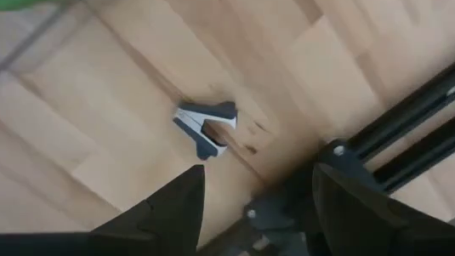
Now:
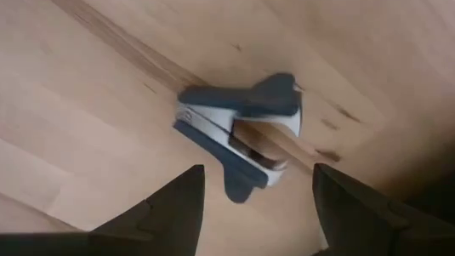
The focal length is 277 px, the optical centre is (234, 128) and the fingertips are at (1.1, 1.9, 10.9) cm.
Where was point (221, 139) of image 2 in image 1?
[197, 130]
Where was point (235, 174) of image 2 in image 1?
[202, 147]
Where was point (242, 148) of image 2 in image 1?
[207, 136]
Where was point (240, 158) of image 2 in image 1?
[205, 140]
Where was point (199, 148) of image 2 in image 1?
[184, 133]
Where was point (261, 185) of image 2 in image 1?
[214, 155]
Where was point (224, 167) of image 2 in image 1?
[197, 144]
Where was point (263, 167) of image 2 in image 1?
[216, 145]
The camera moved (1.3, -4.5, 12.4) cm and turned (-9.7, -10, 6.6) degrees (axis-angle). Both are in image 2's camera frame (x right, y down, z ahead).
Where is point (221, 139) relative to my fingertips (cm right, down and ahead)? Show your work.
Match in image 1: (197, 130)
Lens distortion: small
Corrected for the turn = (197, 130) rotated by (9.7, 10, -6.6) degrees = (243, 84)
Parallax in y = 84 − 139 = -55 px
Pixels from centre = 84 − 128 = -44 px
Depth = (focal length × move down − pixels from centre × move ahead) ÷ parallax = (277 × (-4.5) − (-44) × 12.4) ÷ (-55) = (-1246.5 − (-545.6)) ÷ (-55) = -700.9 ÷ (-55) = 12.7 cm
Right of the camera = (x − centre x) × depth ÷ focal length = (221 − 234) × 12.7 ÷ 277 = -0.6 cm
Down from the camera = (y − centre y) × depth ÷ focal length = (139 − 128) × 12.7 ÷ 277 = 0.5 cm
From the fingertips = (right, down, depth) − fingertips = (-0.6, 0.5, 12.7) − (1.1, 1.9, 10.9) = (-1.7, -1.4, 1.8) cm
Is that point where the fingertips would close? no
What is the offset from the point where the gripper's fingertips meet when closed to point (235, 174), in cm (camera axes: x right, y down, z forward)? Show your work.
Match in image 1: (202, 147)
Lens distortion: small
Corrected for the turn = (202, 147) rotated by (9.7, 10, -6.6) degrees = (250, 101)
Parallax in y = 101 − 174 = -73 px
Pixels from centre = 101 − 128 = -27 px
Depth = (focal length × move down − pixels from centre × move ahead) ÷ parallax = (277 × (-4.5) − (-27) × 12.4) ÷ (-73) = (-1246.5 − (-334.8)) ÷ (-73) = -911.7 ÷ (-73) = 12.5 cm
Right of the camera = (x − centre x) × depth ÷ focal length = (235 − 234) × 12.5 ÷ 277 = 0.0 cm
Down from the camera = (y − centre y) × depth ÷ focal length = (174 − 128) × 12.5 ÷ 277 = 2.1 cm
From the fingertips = (right, down, depth) − fingertips = (0.0, 2.1, 12.5) − (1.1, 1.9, 10.9) = (-1.1, 0.2, 1.6) cm
Is that point where the fingertips would close? maybe
